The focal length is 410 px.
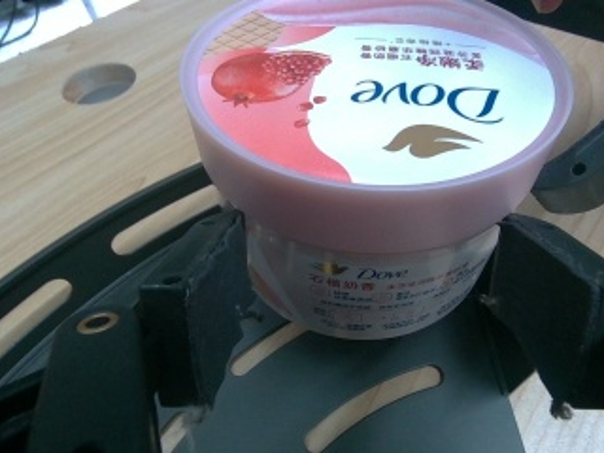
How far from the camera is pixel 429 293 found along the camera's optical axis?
0.097m

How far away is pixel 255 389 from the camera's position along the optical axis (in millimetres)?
157

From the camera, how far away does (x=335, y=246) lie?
8.1 cm

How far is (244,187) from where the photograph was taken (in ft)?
0.264

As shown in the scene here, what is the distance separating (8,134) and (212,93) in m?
0.245

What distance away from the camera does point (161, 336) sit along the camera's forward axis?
0.070m

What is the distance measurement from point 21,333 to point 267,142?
0.152m

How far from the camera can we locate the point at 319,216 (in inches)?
2.95

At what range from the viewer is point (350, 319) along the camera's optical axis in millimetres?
107

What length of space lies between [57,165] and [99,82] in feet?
0.297

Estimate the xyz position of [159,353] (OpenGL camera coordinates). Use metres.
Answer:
(-0.024, -0.021, -0.071)

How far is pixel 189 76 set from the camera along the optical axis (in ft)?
0.292

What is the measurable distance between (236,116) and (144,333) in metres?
0.042

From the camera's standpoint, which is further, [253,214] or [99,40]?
[99,40]

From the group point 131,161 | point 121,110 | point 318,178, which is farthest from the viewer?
point 121,110

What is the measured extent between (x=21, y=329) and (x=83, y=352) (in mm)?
135

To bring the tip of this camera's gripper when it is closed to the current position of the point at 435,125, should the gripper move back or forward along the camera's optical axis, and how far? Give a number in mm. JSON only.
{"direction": "back", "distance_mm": 36}

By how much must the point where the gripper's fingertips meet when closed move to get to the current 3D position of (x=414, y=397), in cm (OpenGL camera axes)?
(2.3, -5.6, -3.7)

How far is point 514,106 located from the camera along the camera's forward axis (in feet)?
0.256

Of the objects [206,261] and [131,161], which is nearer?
[206,261]

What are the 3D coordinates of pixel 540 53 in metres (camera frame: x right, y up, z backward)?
(0.053, 0.038, -0.086)

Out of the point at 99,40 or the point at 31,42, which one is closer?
the point at 99,40

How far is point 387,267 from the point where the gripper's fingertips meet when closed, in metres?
0.027

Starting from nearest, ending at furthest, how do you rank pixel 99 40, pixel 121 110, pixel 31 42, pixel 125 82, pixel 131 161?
pixel 131 161
pixel 121 110
pixel 125 82
pixel 99 40
pixel 31 42

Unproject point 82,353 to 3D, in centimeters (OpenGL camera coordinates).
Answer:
(-3.2, -1.9, -6.2)

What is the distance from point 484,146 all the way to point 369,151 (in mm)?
21

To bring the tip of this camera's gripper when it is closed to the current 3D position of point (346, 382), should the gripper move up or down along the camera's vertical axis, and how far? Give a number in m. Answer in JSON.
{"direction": "down", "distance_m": 0.052}
